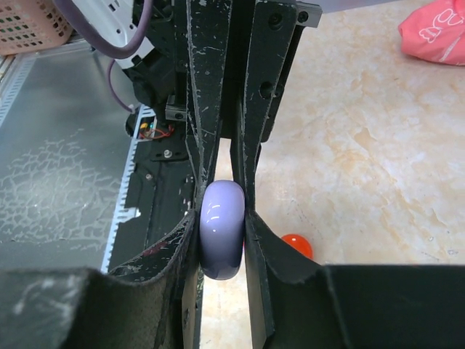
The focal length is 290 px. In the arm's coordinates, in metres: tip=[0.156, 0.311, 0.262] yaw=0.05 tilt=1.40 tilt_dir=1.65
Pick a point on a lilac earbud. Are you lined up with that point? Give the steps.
Lilac earbud: pixel (223, 205)
Where the gripper would land if it went straight down: (225, 215)
Error right in the picture ~ 0.004 m
Error up in the picture ~ -0.005 m (measured parallel to the ground, though from here the point appears above the landing spot)
Picture right, in the arm's axes = (cos(yaw), sin(yaw)) = (cos(0.05), sin(0.05)) = (0.999, 0.050)
Picture up, in the arm's axes = (-sin(yaw), cos(yaw)) = (-0.050, 0.999)
Move = error right * picture right + error up * picture up = 0.004 * (0.999, 0.050) + (-0.005) * (-0.050, 0.999) = (0.004, -0.005) m
Goal = tip + move = (0.156, 0.311) + (0.004, -0.005) = (0.160, 0.306) m
Distance to move = sqrt(0.004**2 + (-0.005)**2) = 0.006 m
Lined up (within 0.02 m)? 0.006 < 0.02, so yes
